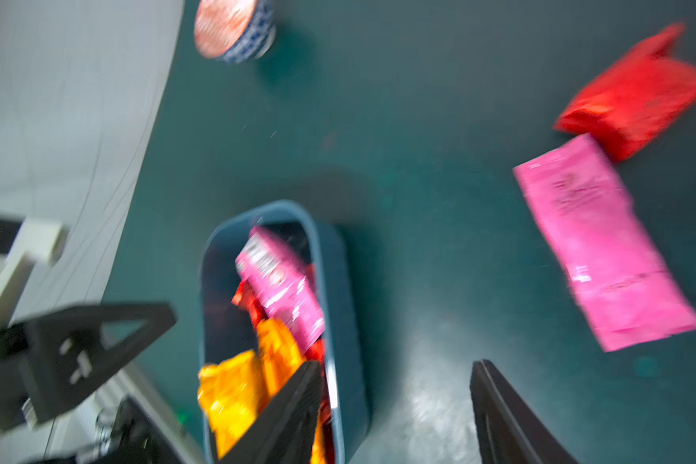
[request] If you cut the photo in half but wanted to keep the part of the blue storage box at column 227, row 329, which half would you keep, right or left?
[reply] left
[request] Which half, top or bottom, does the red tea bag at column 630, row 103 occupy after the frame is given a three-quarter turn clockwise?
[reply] top
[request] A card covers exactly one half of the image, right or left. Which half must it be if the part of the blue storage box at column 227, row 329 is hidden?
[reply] left
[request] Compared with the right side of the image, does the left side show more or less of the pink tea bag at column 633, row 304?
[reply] less
